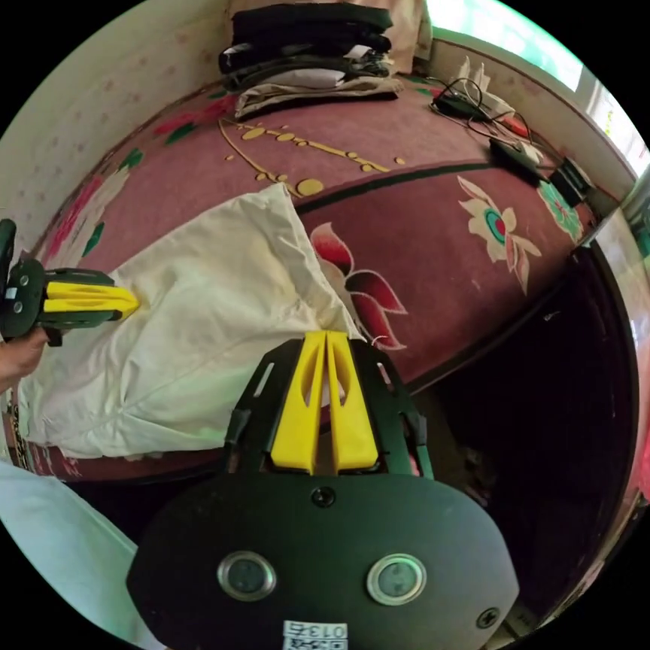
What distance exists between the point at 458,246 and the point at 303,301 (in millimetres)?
202

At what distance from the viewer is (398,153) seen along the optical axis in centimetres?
27.2

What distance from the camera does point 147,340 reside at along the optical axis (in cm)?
20.0

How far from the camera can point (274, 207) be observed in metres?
0.215

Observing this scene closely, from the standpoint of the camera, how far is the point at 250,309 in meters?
0.199

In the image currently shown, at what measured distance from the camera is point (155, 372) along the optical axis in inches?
7.41

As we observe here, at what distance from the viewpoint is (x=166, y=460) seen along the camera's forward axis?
190 mm

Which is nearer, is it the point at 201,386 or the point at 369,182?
the point at 201,386

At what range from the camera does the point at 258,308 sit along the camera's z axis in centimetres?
20.0

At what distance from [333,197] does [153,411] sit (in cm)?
33.8

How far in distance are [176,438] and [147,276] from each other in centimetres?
21.7

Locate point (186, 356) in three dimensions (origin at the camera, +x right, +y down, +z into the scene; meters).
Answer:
(-0.148, 0.033, 0.195)

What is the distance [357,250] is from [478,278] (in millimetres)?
152

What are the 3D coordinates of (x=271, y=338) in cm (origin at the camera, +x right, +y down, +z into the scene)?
(-5.1, 1.3, 19.5)

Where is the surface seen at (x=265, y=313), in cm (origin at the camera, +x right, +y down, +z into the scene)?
(-5.7, -1.2, 19.8)

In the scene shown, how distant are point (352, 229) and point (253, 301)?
0.140 metres

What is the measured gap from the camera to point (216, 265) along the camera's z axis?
0.224m

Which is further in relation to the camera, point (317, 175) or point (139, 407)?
point (317, 175)

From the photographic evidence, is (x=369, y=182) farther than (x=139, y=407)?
Yes

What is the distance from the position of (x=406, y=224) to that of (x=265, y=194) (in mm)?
174

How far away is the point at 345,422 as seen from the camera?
6.8 centimetres
